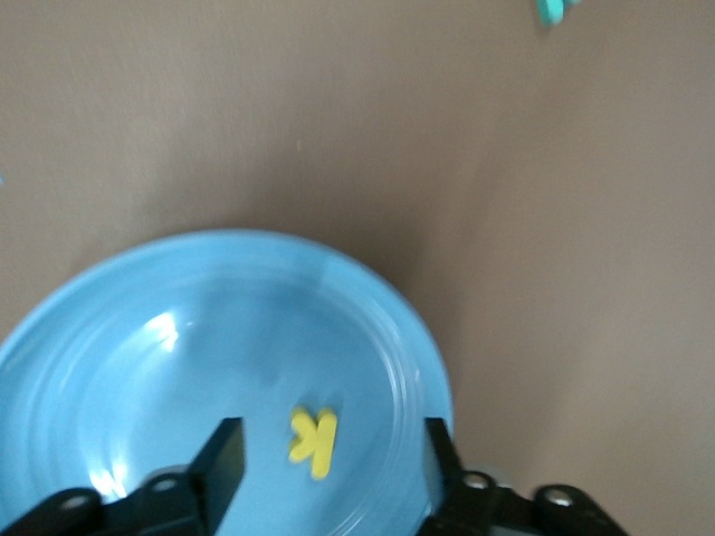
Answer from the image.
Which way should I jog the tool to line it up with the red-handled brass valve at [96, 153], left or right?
Not in this picture

